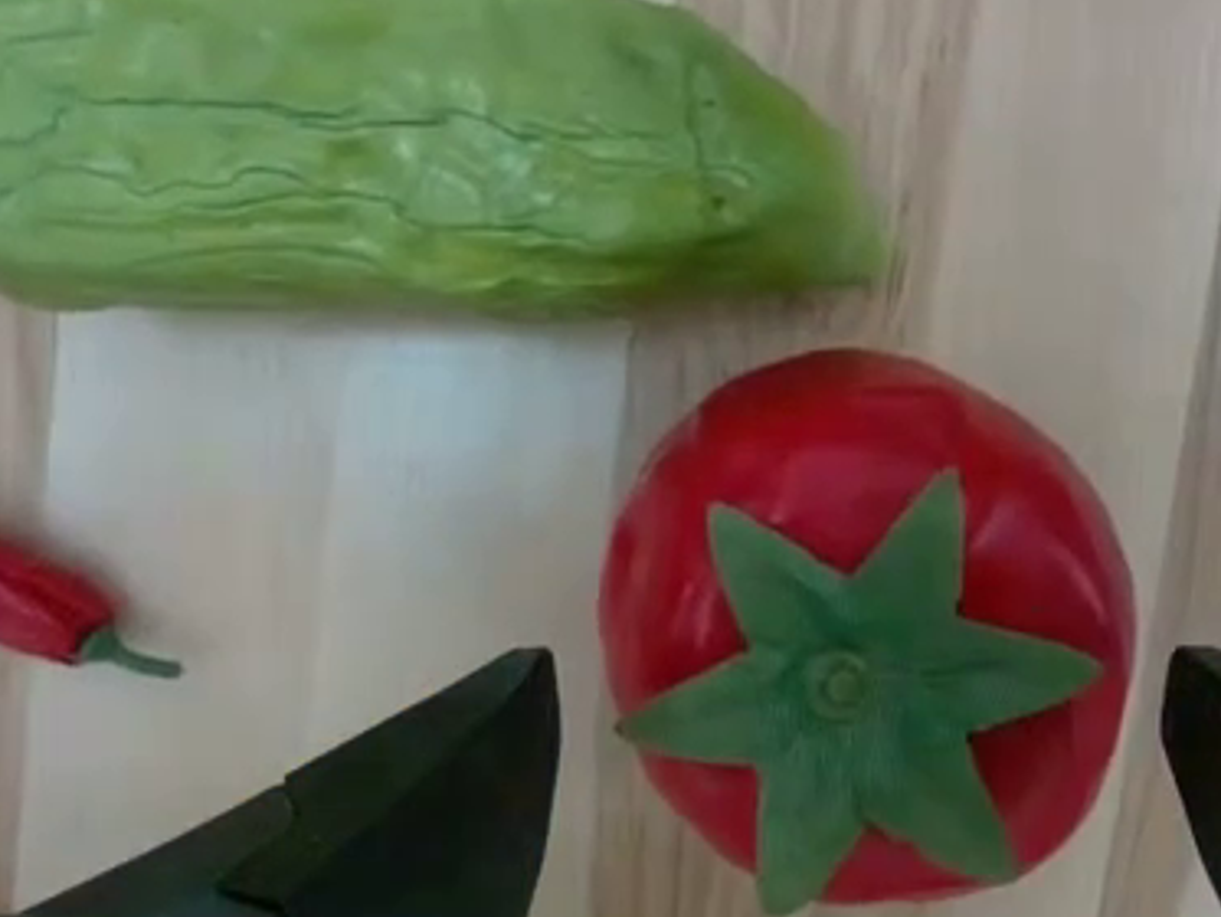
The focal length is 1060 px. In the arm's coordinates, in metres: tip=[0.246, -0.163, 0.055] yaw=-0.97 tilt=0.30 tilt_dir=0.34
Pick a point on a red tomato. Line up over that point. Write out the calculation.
Red tomato: at (816, 443)
Where the gripper would land: (864, 704)
Offset right in the picture ≈ -0.004 m
Offset up in the picture ≈ 0.027 m
Picture right, in the arm's axes = (cos(yaw), sin(yaw)) = (cos(-0.97), sin(-0.97)) = (0.565, -0.825)
Picture up, in the arm's axes = (-sin(yaw), cos(yaw)) = (0.825, 0.565)
Move = offset right × picture right + offset up × picture up = -0.004 × (0.565, -0.825) + 0.027 × (0.825, 0.565) = (0.020, 0.019) m
Goal = tip + move = (0.246, -0.163) + (0.020, 0.019) = (0.266, -0.144) m
Length of the move = √(0.020² + 0.019²) = 0.028 m
Lined up before moving (within 0.02 m)? 0.028 ≥ 0.02, so no
